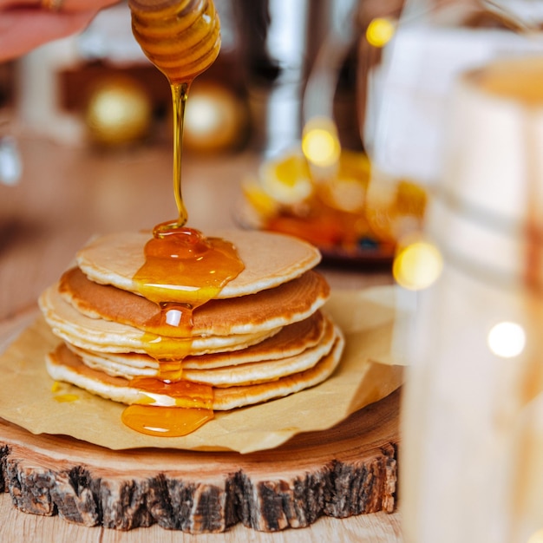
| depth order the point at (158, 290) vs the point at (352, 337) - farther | the point at (352, 337) |
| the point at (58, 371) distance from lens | 49.9 centimetres |
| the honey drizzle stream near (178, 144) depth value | 48.7 centimetres |
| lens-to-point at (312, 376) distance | 50.1 centimetres |
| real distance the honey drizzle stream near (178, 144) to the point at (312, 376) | 11.3 centimetres |
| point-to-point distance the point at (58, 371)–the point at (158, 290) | 6.2 centimetres |
